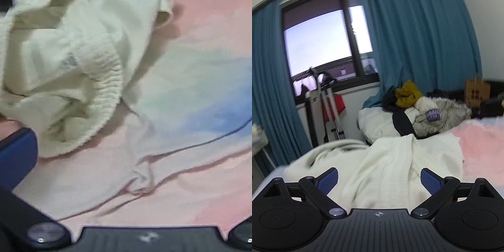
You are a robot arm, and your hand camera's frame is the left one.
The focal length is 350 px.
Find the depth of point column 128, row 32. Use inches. I'd estimate 18in.
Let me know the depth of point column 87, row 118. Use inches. 16in from the camera.
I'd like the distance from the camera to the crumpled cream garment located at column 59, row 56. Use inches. Roughly 15in.
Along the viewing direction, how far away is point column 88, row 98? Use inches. 16in or so.
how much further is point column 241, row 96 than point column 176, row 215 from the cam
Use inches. Approximately 4in.
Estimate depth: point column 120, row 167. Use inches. Roughly 13in from the viewpoint.
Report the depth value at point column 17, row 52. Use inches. Roughly 15in.
